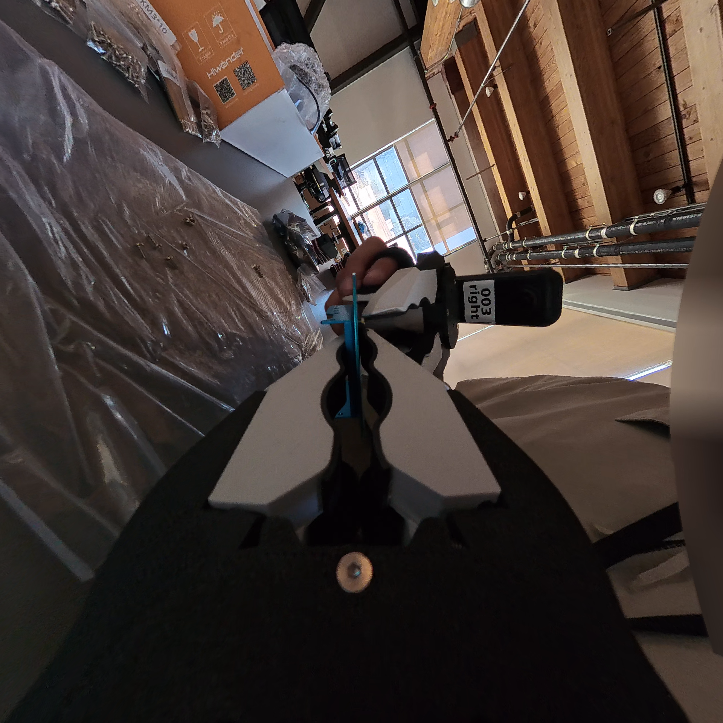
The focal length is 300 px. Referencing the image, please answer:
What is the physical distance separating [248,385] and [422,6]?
24.568 feet

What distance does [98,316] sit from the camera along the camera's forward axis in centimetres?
11.4

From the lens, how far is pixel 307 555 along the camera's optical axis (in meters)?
0.05

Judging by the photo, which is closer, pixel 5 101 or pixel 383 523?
pixel 5 101

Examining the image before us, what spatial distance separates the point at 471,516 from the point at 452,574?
1.5 cm

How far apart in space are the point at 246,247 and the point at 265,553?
0.892 ft

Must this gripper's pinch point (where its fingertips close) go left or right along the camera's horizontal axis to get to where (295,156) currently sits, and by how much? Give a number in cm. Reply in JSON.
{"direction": "left", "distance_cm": 11.0}

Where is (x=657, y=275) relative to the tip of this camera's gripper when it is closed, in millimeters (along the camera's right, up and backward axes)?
(3166, 901, -3090)

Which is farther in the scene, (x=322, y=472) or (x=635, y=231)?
(x=635, y=231)

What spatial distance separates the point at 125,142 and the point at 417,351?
211mm

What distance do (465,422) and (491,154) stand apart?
20.391 ft

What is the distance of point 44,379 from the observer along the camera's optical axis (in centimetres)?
8.9

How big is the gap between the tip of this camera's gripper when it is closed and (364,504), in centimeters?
18.4

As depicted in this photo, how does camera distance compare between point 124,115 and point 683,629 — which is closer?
point 683,629

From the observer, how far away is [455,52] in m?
4.78

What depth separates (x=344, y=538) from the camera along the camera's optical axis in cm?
21.5

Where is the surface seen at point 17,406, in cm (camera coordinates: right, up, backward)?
(-9.2, -1.2, -8.1)

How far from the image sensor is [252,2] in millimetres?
498

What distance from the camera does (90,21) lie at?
0.18 meters

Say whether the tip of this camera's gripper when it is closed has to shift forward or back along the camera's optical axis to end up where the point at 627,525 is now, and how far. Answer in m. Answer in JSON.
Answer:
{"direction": "forward", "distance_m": 0.050}

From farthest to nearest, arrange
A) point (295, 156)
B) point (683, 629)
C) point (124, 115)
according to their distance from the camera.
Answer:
point (295, 156) → point (124, 115) → point (683, 629)

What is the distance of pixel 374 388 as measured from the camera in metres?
0.11

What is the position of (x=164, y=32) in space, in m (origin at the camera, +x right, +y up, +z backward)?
(-0.161, 0.269, -0.248)

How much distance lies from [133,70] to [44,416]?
24.8 centimetres

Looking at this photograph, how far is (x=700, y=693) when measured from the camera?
138 mm

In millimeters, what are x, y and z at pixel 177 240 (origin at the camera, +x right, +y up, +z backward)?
(-109, 72, -180)

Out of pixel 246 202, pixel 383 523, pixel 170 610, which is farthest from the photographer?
pixel 246 202
